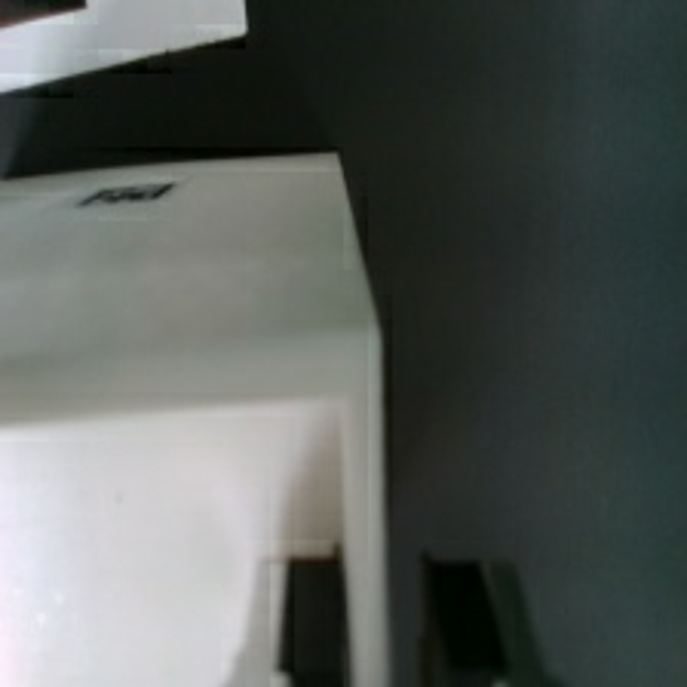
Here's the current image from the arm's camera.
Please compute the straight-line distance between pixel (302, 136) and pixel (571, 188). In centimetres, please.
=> 9.8
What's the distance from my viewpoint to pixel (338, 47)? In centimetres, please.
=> 16.3
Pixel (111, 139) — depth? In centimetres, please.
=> 16.3
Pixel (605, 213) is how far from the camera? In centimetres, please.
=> 17.9
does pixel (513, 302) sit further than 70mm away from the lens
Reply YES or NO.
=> YES
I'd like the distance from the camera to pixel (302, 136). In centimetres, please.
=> 16.7
